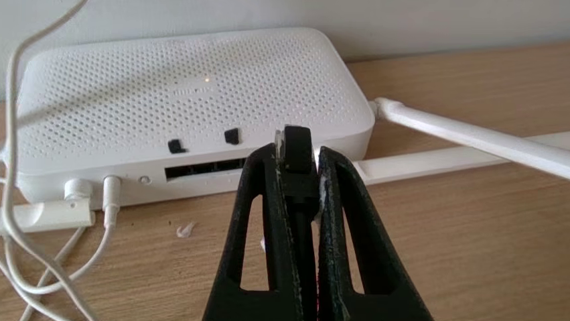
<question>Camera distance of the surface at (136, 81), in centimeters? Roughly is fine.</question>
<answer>26 cm</answer>
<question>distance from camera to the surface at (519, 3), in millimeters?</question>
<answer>362 mm</answer>
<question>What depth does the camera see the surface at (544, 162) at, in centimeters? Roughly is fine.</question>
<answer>16 cm</answer>
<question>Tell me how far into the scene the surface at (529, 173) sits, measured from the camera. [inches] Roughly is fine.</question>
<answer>11 in</answer>
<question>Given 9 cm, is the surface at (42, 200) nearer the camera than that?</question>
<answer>no</answer>
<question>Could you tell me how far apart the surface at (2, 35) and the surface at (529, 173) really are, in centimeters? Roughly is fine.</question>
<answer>34 cm</answer>
